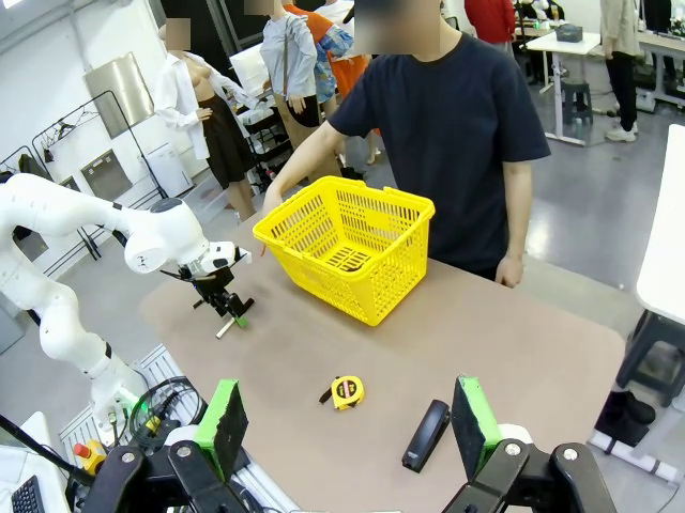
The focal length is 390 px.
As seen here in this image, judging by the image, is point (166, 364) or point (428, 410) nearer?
point (428, 410)

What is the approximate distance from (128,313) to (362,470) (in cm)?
268.7

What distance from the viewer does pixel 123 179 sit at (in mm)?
3897

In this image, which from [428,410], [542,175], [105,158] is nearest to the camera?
[428,410]

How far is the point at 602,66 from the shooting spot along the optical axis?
13.613 feet

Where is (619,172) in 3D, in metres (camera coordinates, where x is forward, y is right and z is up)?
(2.424, 2.156, 0.730)

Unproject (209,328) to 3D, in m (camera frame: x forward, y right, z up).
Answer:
(0.948, -0.342, -0.161)

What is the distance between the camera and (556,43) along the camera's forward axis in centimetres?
247.1

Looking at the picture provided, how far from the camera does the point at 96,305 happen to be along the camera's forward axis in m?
2.922

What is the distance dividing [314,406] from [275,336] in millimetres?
221

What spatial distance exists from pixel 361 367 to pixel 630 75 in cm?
338.0

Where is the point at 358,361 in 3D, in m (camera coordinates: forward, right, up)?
(0.752, 0.031, -0.189)

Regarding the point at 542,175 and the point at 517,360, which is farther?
the point at 542,175

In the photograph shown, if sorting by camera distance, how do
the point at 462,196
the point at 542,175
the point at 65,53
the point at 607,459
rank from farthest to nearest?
the point at 65,53 > the point at 542,175 > the point at 607,459 > the point at 462,196

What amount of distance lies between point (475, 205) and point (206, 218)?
304.7 cm

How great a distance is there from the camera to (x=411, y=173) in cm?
93.7

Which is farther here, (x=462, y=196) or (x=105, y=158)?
(x=105, y=158)

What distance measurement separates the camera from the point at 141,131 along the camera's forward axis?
3.817 m

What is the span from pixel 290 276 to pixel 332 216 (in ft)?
0.638

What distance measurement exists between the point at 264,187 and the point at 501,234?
2.881 m

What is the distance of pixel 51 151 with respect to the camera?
3.170 m

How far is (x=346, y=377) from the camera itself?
703mm

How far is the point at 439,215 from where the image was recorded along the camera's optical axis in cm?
94.0
